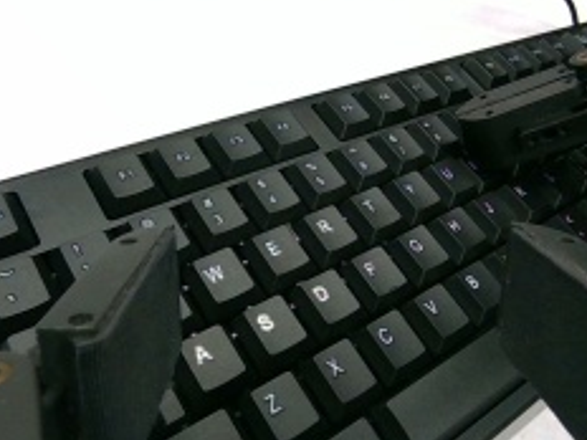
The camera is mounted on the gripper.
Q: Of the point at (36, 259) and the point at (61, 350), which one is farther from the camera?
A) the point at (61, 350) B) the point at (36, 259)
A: B
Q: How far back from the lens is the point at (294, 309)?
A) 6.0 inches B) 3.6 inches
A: A
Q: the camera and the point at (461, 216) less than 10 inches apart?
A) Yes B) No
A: A
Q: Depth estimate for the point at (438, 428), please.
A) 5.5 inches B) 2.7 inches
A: A
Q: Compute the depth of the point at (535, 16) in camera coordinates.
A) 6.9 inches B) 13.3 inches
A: B
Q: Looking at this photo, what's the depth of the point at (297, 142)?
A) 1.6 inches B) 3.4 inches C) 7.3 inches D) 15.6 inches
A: C
